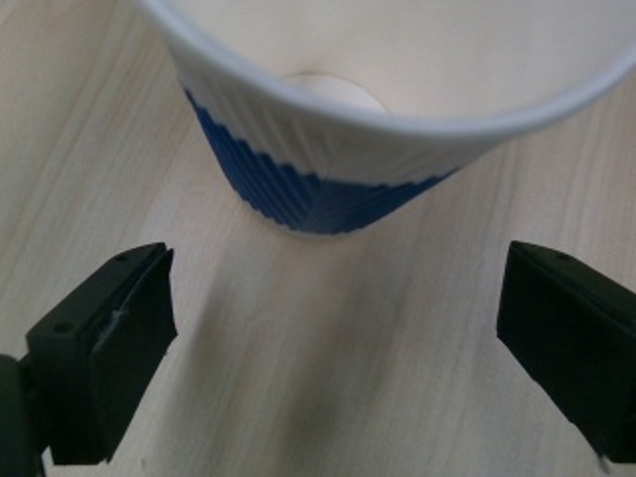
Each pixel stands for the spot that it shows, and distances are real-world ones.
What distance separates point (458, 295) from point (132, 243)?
0.332 ft

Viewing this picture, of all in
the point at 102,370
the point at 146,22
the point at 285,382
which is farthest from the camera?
the point at 146,22

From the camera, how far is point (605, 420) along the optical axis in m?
0.068

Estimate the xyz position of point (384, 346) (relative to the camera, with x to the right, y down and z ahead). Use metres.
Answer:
(0.020, 0.032, 0.129)

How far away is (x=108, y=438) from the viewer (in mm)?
66

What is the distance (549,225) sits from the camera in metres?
0.145

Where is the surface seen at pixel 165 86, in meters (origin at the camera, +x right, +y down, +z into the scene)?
(-0.051, -0.051, 0.142)

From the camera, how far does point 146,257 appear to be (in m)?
0.083

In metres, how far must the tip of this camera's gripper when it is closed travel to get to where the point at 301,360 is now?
0.032

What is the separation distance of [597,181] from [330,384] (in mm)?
113

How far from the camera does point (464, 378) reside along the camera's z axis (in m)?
0.130

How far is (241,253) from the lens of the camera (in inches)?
5.17

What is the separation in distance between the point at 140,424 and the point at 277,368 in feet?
0.134

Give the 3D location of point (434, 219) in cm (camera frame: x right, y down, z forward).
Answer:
(3.7, -0.6, 14.1)

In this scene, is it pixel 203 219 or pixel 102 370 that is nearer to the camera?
pixel 102 370

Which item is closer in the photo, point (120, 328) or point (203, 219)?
point (120, 328)

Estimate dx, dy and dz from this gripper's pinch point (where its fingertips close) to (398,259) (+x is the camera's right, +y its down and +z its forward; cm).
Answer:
(2.2, -0.1, 2.3)

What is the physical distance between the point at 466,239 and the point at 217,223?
79 mm

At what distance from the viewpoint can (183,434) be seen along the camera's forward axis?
0.117 m

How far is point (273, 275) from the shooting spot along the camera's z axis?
131 millimetres

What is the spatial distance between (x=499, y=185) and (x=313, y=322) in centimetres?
7.7

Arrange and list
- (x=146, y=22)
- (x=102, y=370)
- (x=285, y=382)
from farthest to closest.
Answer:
1. (x=146, y=22)
2. (x=285, y=382)
3. (x=102, y=370)

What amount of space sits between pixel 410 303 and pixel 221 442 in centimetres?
6.8

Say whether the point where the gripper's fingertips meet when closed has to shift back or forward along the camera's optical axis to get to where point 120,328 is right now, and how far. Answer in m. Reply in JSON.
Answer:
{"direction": "back", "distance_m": 0.044}

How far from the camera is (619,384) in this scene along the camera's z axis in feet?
0.213

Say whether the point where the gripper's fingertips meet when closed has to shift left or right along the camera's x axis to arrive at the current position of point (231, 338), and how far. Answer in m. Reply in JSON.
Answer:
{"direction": "left", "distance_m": 0.029}

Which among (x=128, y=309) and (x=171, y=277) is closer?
(x=128, y=309)
